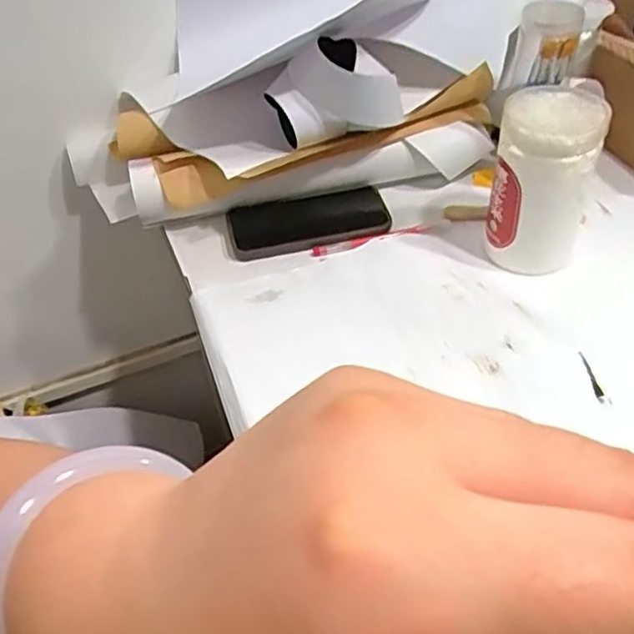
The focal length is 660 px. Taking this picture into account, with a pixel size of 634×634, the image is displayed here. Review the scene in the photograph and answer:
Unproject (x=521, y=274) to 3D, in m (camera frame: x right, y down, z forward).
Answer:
(0.195, -0.040, 0.631)

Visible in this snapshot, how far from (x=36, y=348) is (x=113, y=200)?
0.28m

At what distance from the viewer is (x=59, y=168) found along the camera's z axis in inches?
31.36

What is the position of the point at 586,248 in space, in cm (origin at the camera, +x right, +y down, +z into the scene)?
(26.3, -6.7, 64.6)

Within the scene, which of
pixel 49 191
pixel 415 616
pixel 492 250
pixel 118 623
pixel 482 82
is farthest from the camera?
pixel 49 191

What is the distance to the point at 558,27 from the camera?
623 millimetres

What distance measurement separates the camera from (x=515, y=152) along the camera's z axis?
55.5 centimetres

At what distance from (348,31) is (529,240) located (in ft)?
0.95

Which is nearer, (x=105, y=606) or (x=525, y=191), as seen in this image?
(x=105, y=606)

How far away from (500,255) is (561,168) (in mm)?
103

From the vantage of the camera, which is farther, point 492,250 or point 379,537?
point 492,250

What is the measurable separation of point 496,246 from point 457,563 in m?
0.55

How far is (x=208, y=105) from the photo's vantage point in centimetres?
69.0

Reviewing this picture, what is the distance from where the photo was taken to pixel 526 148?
548mm

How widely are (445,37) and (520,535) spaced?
0.82 meters

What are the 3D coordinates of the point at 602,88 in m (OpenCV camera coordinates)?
(0.322, -0.258, 0.747)

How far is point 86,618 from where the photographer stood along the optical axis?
156 mm

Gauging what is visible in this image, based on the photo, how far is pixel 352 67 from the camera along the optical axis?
625 millimetres

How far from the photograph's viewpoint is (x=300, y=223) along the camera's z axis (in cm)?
74.6

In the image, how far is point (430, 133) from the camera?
707 mm

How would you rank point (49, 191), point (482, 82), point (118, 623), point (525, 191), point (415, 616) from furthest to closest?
point (49, 191)
point (482, 82)
point (525, 191)
point (118, 623)
point (415, 616)

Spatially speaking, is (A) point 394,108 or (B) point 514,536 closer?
(B) point 514,536

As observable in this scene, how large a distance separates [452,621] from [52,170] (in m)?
0.82
